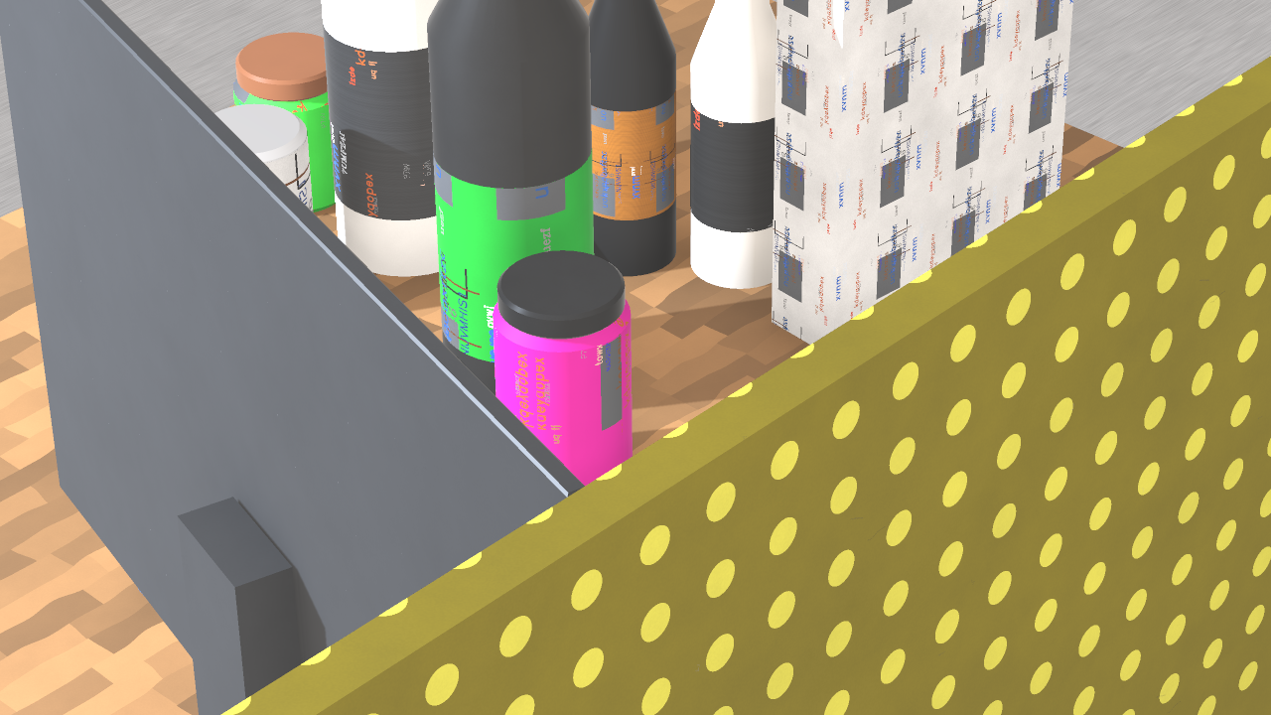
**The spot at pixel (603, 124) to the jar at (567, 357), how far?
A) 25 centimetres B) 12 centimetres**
A

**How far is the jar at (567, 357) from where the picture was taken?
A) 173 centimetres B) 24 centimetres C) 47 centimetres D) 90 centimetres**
A

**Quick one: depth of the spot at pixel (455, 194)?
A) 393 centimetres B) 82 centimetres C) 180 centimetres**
C

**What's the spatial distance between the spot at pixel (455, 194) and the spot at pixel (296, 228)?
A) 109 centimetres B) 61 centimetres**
B

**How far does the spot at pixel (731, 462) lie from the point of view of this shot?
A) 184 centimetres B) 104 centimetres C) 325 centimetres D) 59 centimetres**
B

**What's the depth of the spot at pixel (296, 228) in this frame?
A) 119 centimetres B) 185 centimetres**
A

